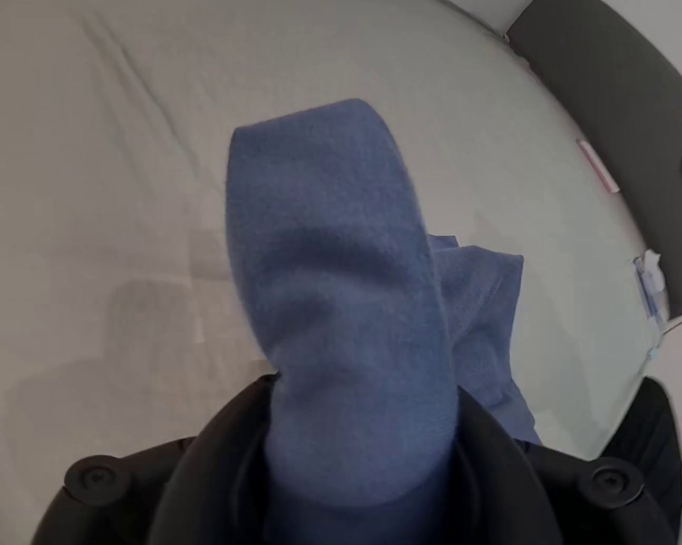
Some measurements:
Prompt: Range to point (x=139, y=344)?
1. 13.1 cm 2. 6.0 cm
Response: 1

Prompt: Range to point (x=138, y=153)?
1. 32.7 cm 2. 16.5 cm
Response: 2

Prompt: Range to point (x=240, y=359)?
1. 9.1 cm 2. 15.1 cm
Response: 2

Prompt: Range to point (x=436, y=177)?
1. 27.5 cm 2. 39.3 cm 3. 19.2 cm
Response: 1

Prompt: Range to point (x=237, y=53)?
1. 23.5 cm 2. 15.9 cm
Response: 1

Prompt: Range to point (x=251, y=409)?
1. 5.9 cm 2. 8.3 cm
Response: 2

